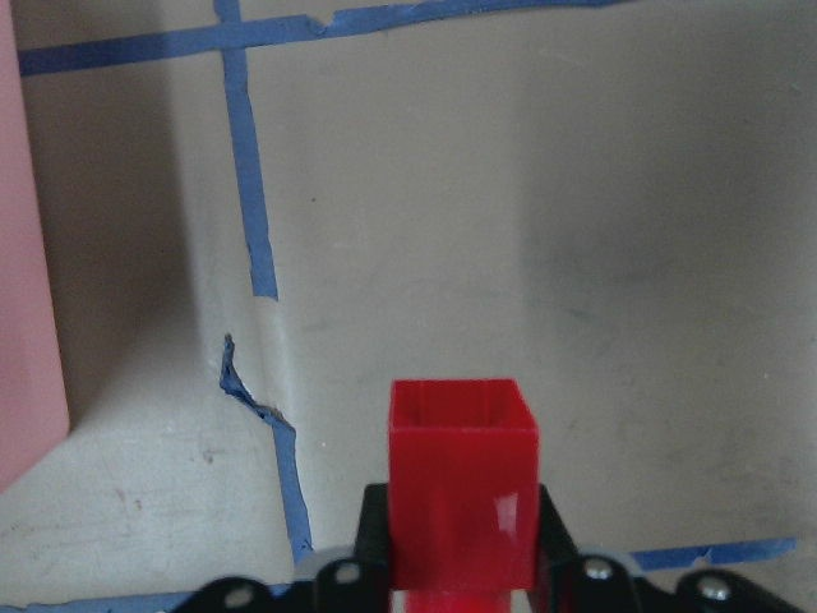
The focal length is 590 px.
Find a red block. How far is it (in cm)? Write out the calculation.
Pixel: (464, 437)
Edges: (388, 491), (538, 491)
Size in the image = 538 - 388 = 150 px
Actual size ≈ 3.2 cm
Distance = focal length × actual size / size in the image = 590 × 3.2 / 150 = 12.6 cm
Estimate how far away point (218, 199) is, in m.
0.24
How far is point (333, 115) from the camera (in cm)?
23.8
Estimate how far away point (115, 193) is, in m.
0.24
